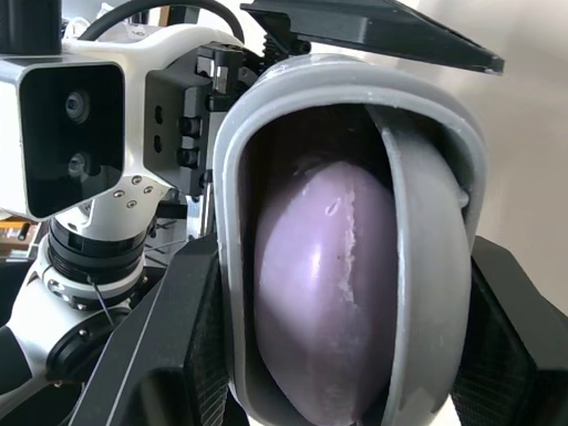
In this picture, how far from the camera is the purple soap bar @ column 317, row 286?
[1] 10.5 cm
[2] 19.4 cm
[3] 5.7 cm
3
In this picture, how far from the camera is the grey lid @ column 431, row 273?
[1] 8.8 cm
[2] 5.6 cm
2
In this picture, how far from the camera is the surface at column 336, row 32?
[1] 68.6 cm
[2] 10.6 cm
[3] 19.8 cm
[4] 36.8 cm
2
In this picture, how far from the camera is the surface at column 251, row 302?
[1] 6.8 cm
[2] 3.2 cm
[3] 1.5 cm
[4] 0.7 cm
1
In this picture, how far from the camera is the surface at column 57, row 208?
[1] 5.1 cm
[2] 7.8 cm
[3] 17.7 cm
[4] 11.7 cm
4
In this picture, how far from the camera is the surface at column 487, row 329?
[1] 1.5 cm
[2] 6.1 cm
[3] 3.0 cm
2
